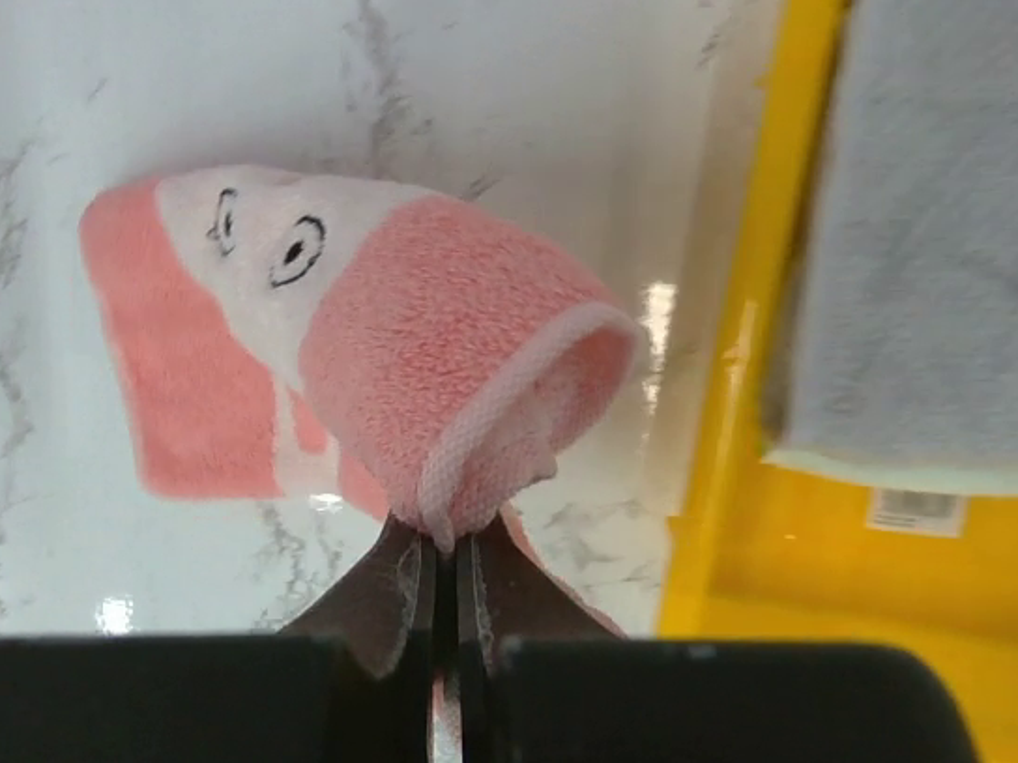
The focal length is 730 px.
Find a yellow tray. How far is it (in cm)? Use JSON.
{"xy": [781, 560], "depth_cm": 27.1}
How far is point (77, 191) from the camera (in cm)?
28.5
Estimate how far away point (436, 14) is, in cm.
24.3
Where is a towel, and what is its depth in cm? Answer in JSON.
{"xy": [925, 350], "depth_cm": 18.7}
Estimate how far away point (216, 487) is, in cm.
28.9
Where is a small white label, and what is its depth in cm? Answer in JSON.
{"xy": [897, 509], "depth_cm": 25.9}
